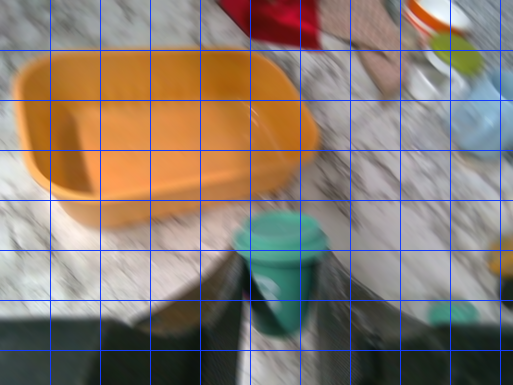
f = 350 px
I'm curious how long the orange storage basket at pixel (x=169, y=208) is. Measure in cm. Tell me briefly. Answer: About 24.1 cm, I think.
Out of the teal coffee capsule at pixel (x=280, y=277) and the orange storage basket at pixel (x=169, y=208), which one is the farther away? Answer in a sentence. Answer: That's the orange storage basket.
